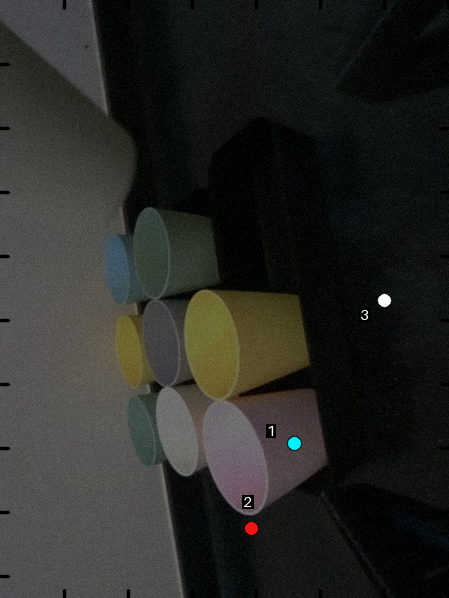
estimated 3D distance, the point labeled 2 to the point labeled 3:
318 mm
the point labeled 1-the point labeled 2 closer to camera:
The point labeled 1
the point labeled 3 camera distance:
264 mm
